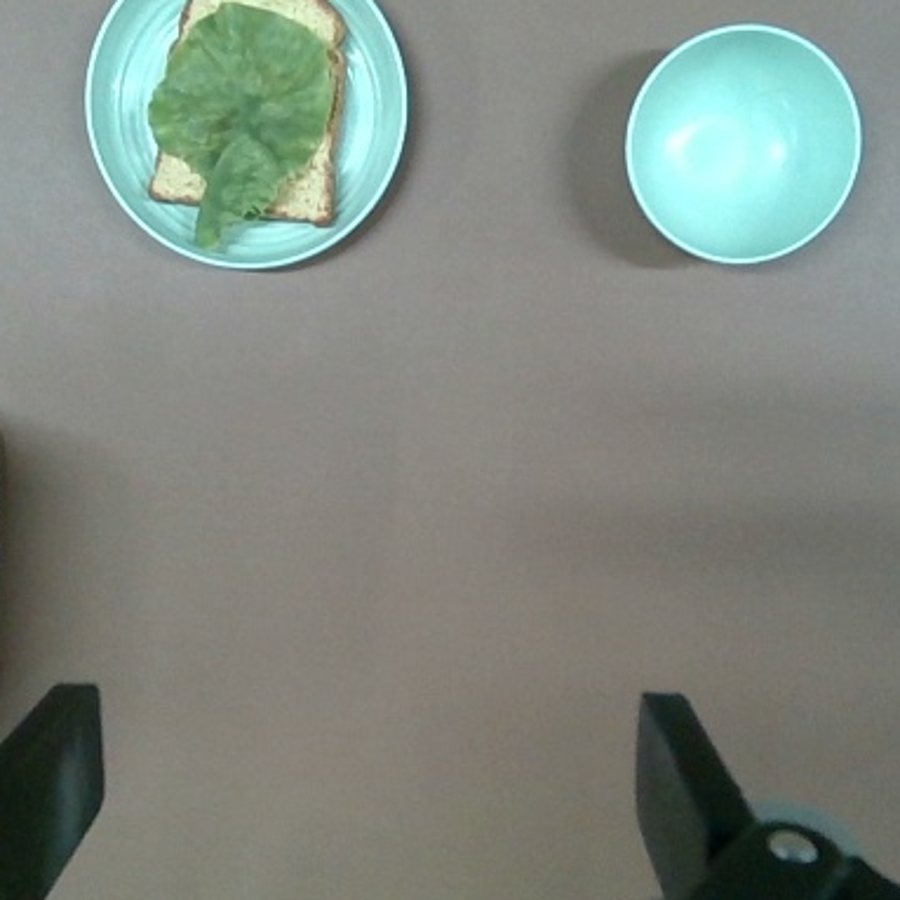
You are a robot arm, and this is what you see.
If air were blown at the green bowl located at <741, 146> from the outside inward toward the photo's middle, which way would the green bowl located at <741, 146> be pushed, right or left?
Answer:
left
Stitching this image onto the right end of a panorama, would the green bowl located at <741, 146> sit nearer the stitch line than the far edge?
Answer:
no
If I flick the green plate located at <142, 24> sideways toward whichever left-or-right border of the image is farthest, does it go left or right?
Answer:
right
